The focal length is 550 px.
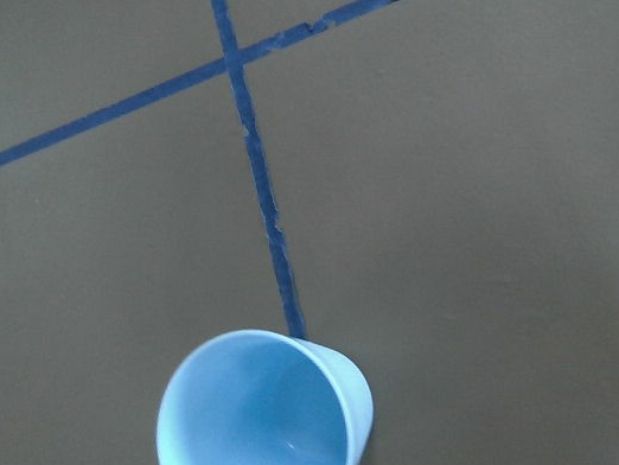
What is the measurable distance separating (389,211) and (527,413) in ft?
0.38

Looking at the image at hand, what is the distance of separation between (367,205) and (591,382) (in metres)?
0.13

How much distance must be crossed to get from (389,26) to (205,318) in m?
0.19

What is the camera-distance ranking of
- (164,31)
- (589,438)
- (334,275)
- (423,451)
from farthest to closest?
(164,31)
(334,275)
(423,451)
(589,438)

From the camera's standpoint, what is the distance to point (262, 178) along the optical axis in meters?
0.31

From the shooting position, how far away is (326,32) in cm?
30.7

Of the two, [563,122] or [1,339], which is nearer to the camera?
[563,122]

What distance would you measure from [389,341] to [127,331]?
15.3 cm

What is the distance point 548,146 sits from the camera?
26.0 cm

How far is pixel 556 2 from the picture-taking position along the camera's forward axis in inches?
10.57

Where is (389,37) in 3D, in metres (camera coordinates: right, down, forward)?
(0.043, -0.105, 0.295)

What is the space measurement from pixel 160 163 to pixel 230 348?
0.15 metres

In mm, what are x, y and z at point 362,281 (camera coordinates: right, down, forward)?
(27, 25, 279)

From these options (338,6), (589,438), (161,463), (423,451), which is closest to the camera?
(161,463)

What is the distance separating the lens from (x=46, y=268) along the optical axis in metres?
0.35

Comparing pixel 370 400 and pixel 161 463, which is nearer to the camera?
pixel 161 463

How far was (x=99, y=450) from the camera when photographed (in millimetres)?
315

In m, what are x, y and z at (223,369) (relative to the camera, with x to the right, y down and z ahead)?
(-0.036, 0.058, 0.234)

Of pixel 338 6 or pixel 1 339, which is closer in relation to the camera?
pixel 338 6

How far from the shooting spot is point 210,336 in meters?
0.30

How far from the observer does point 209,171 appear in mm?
318

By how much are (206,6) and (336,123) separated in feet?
0.38

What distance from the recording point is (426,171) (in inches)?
10.92
